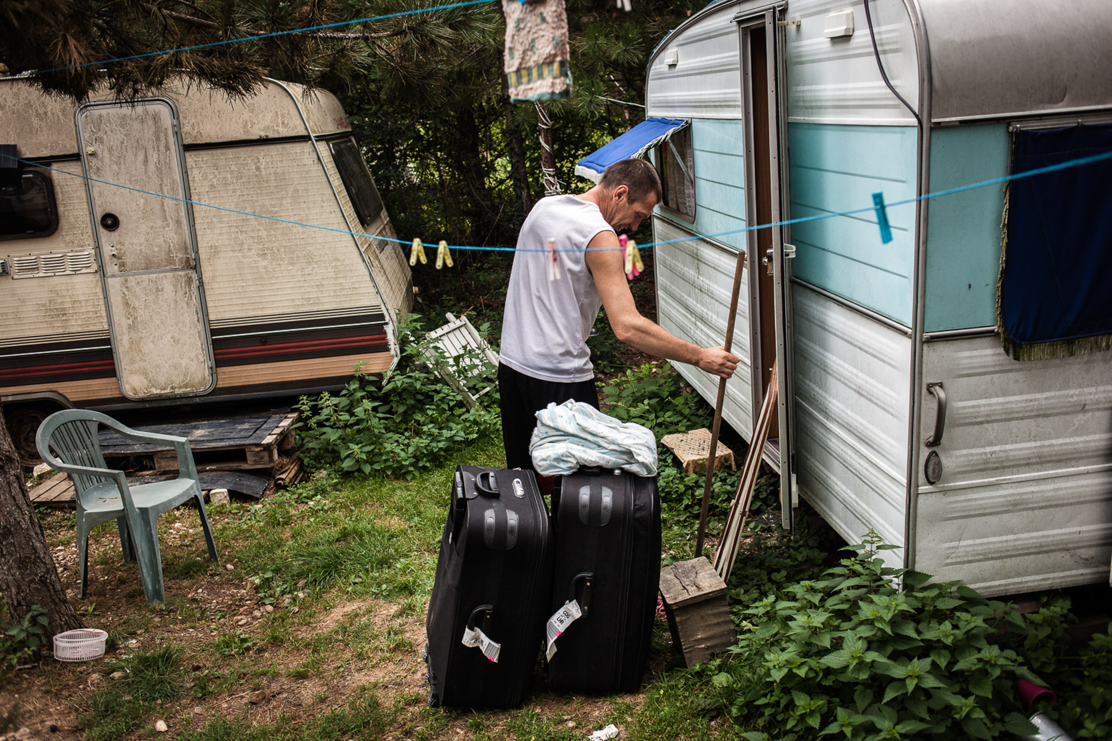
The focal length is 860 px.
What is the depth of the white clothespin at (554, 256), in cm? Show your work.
Opposite edges: (550, 238), (554, 280)
True size ≈ 17.2 cm
Apparent size = √((554 - 550)² + (280 - 238)²) = 42 px
Depth = focal length × true size / apparent size = 860 × 17.2 / 42 = 352.2 cm
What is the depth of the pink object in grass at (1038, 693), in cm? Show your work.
Opposite edges: (1018, 694), (1055, 694)
True size ≈ 12.4 cm
Apparent size = 1055 - 1018 = 37 px
Depth = focal length × true size / apparent size = 860 × 12.4 / 37 = 288.2 cm
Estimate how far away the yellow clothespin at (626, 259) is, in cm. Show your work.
Opposite edges: (624, 233), (631, 280)
True size ≈ 18.7 cm
Apparent size = √((631 - 624)² + (280 - 233)²) = 48 px
Depth = focal length × true size / apparent size = 860 × 18.7 / 48 = 335.0 cm
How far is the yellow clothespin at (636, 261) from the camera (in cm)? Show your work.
Opposite edges: (631, 239), (636, 276)
True size ≈ 14.5 cm
Apparent size = √((636 - 631)² + (276 - 239)²) = 37 px
Depth = focal length × true size / apparent size = 860 × 14.5 / 37 = 337.0 cm
